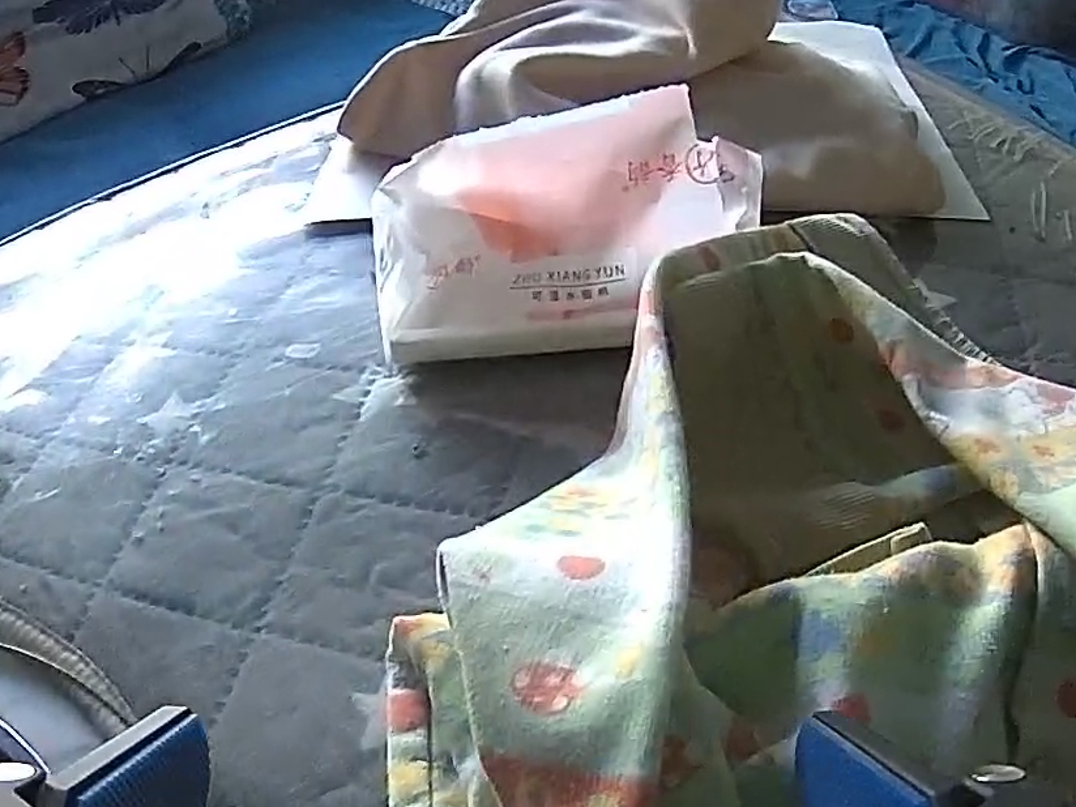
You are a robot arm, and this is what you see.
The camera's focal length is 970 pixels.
> If the grey quilted table cover at pixel [45, 456] stays put, which way does the beige garment at pixel [632, 51] go to reach it, right or left?
(A) right (B) left
B
> I need to know whether the pink-white tissue pack at pixel [567, 234] is too wide for fingers that open to 40 millimeters. Is it?
(A) Yes (B) No
A
> To get to the pink-white tissue pack at pixel [567, 234], must the grey quilted table cover at pixel [45, 456] move right or left in the picture?
(A) left (B) right
B
